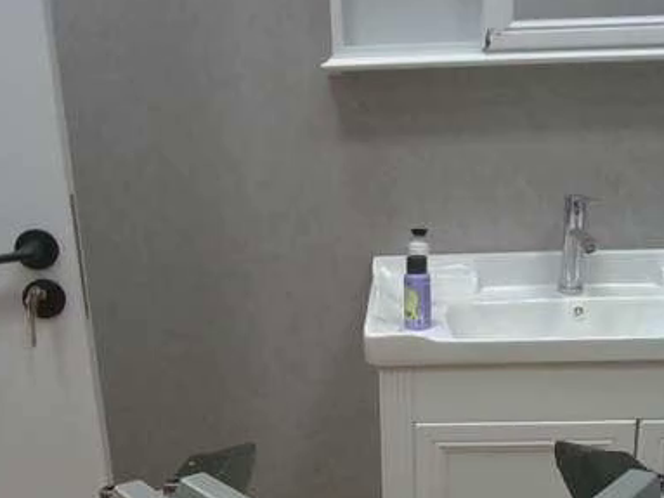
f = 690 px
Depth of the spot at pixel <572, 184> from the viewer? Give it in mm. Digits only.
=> 1360
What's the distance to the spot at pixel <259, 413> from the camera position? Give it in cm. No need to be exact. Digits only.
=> 151
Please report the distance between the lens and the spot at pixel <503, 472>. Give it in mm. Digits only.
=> 1000
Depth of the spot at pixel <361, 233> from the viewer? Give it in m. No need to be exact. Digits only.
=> 1.42
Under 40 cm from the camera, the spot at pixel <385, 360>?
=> no
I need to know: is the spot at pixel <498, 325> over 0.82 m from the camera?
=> yes
